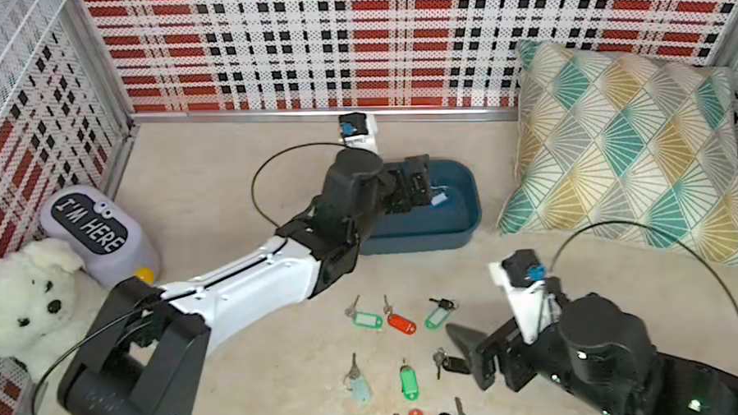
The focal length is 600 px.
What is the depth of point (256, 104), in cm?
128.2
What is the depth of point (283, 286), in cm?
60.7
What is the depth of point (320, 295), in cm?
67.7
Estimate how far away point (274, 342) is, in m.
0.928
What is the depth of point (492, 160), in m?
1.204
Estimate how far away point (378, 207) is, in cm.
76.9
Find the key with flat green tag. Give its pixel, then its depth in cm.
(369, 321), 94.9 cm
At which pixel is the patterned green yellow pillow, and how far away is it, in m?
(593, 151), 0.968 m
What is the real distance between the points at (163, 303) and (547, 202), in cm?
64.0
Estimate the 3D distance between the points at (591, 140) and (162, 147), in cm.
81.3
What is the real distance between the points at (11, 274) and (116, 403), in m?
0.412
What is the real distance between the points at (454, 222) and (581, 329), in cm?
56.9
